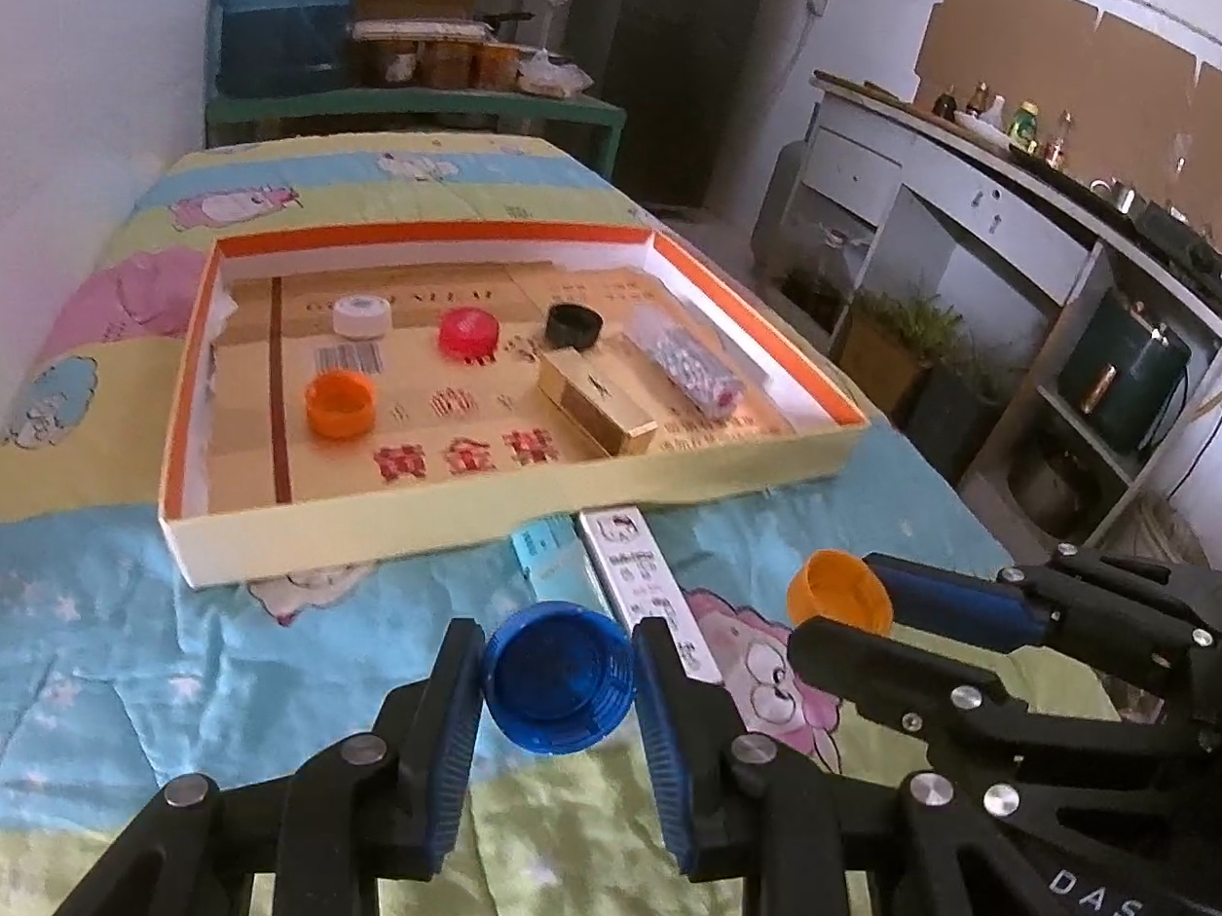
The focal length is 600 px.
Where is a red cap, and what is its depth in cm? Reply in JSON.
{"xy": [469, 334], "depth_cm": 27.8}
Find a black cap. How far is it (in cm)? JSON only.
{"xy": [573, 326], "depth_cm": 32.0}
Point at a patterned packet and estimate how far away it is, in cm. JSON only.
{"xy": [688, 371], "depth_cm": 29.6}
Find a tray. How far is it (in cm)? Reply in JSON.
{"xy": [335, 555], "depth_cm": 18.5}
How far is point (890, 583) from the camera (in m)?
0.146
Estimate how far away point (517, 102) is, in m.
0.966
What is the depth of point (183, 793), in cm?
6.2
